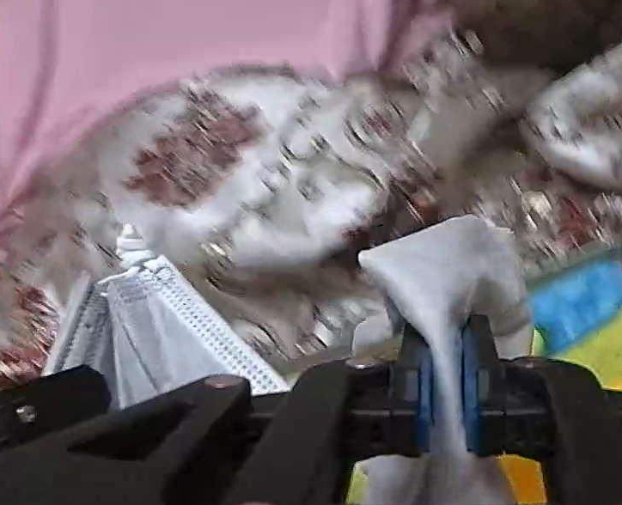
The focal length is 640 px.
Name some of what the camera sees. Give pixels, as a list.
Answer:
- bright yellow-and-blue picture book [590, 308]

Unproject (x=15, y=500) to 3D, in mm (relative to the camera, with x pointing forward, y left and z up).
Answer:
(60, 33, -27)

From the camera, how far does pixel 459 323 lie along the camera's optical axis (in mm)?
122

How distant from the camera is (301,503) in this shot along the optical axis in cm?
6.3

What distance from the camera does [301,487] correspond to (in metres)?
0.07

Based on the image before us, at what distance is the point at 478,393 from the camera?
0.320 ft

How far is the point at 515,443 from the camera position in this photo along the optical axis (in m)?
0.09

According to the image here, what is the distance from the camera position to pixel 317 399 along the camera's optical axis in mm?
90

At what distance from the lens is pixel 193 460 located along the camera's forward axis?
0.07m

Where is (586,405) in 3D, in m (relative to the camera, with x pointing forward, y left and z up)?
(0.080, -0.037, -0.022)

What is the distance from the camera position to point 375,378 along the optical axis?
0.10m
